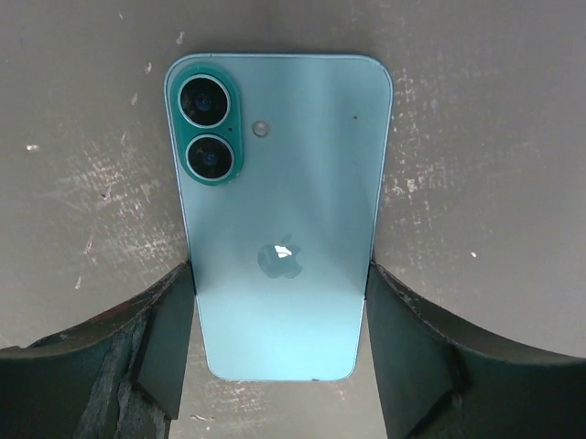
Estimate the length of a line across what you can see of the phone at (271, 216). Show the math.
Actual size ≈ 7.1 cm
Edges: (183, 216), (375, 216)
Size in pixels = 375 - 183 = 192 px
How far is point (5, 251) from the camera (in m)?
0.147
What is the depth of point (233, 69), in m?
0.108
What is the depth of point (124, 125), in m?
0.121
